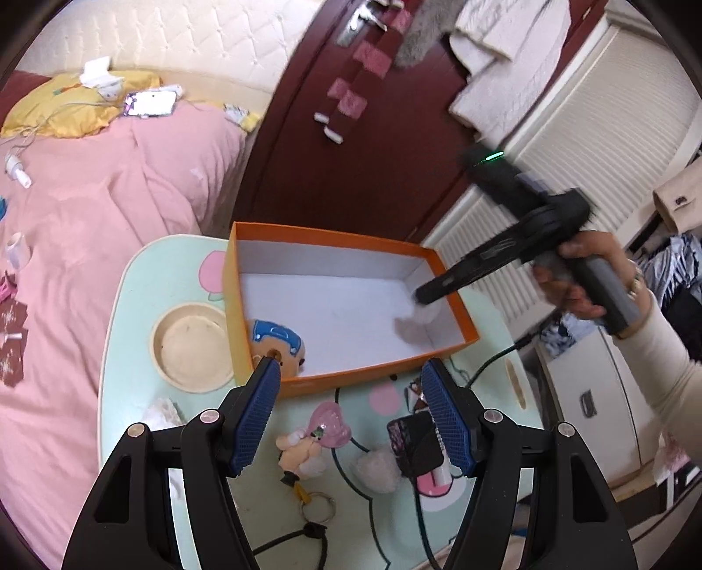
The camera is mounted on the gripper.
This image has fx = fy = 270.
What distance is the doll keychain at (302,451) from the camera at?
0.158 m.

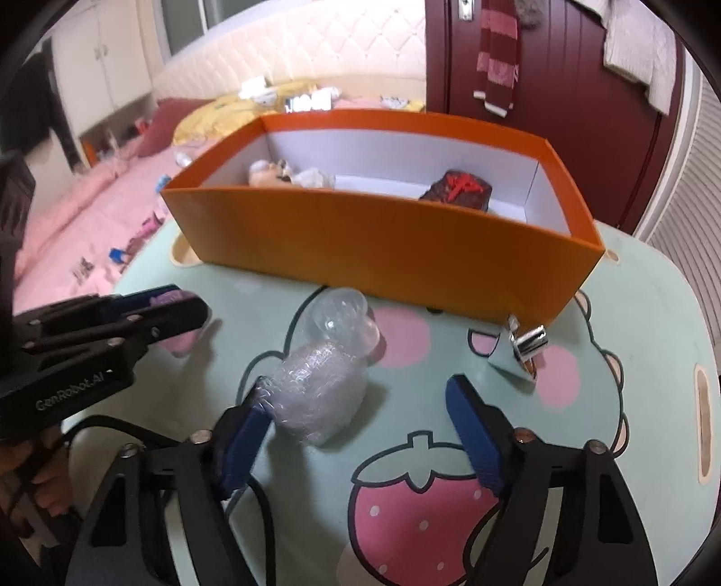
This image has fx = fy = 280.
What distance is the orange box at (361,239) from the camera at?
0.120 m.

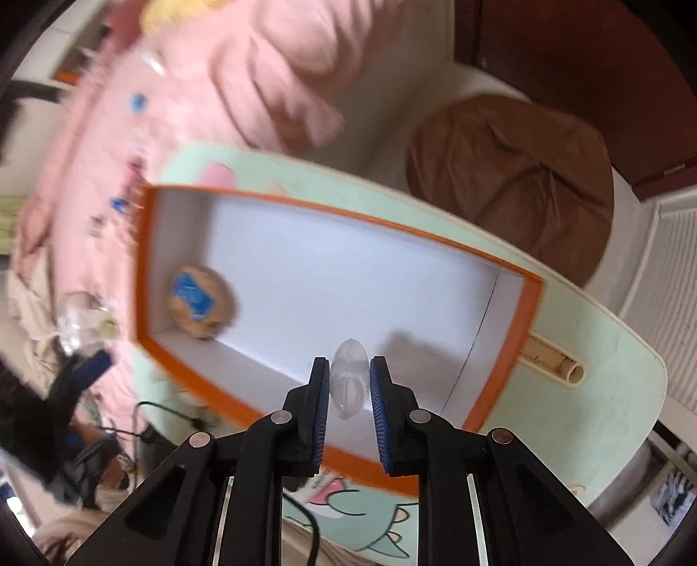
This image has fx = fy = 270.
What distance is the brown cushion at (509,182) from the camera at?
0.403 m.

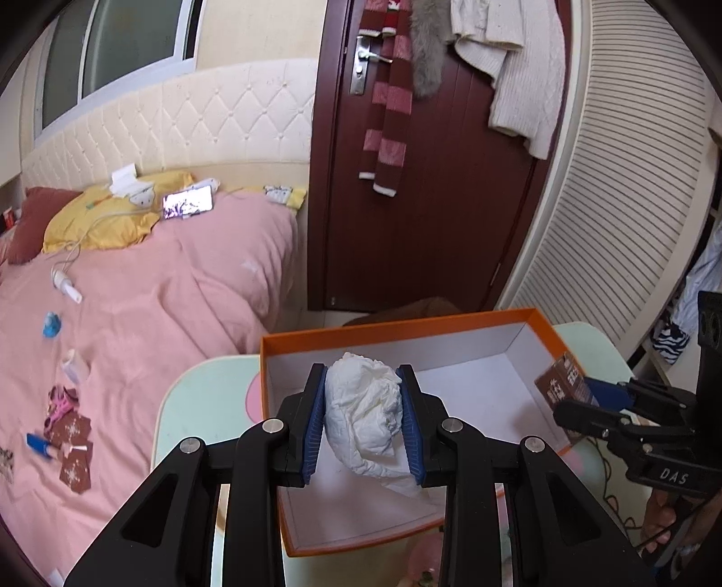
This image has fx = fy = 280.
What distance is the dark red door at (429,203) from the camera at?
0.843 m.

